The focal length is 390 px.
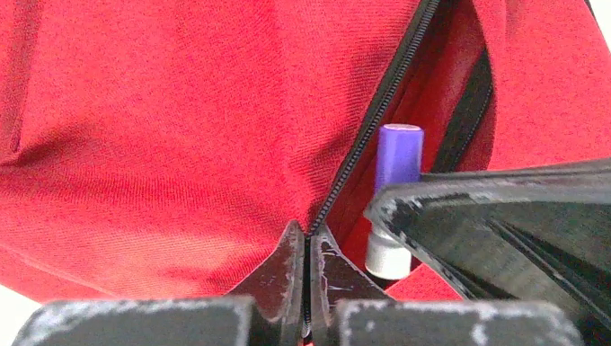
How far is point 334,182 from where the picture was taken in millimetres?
146

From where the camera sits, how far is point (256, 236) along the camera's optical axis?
176 mm

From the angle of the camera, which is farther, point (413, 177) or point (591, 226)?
point (413, 177)

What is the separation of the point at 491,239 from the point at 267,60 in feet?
0.378

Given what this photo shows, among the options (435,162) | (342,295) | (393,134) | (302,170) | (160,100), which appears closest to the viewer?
(342,295)

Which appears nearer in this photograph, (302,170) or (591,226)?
(591,226)

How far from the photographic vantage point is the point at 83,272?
0.593ft

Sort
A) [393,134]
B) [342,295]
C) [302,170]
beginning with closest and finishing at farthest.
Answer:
[342,295]
[393,134]
[302,170]

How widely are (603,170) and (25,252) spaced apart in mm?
225

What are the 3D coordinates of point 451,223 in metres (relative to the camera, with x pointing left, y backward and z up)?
(-0.046, -0.121, -0.016)

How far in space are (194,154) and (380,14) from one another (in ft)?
0.330

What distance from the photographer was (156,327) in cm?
3.3

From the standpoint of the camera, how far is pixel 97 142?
178 mm

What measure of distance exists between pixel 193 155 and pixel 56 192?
6.2 cm

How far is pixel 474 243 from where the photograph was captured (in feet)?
0.391

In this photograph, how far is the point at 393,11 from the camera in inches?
5.99

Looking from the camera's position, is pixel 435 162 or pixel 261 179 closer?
pixel 261 179

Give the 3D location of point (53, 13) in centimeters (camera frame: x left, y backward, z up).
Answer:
(10.8, -16.8, 6.9)

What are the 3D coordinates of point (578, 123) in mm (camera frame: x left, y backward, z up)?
(-152, -211, 27)

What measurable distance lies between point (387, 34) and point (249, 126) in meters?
0.072

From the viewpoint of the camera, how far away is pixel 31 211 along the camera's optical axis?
0.169 metres

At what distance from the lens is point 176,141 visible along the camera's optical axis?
179 mm

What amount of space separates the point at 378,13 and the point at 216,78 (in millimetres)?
76
